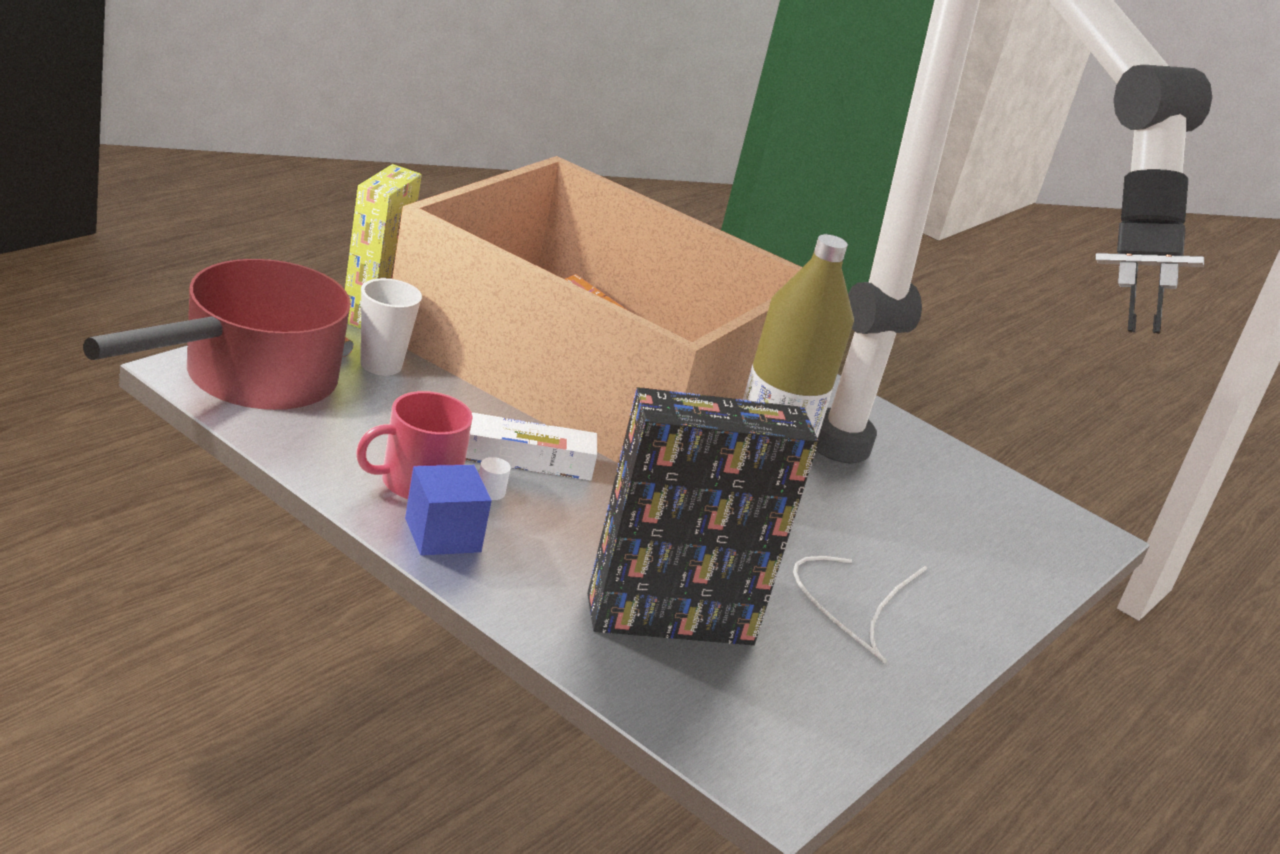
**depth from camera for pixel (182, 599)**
8.0 feet, roughly.

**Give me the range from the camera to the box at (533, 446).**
5.5 feet from the camera.

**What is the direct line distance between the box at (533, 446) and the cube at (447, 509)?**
Roughly 0.6 feet in a straight line.

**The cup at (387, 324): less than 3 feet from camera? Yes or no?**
no

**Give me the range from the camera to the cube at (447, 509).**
I'd estimate 4.9 feet.

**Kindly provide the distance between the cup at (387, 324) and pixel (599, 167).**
Around 8.6 feet, point to point.

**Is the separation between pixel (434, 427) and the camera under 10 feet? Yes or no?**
yes

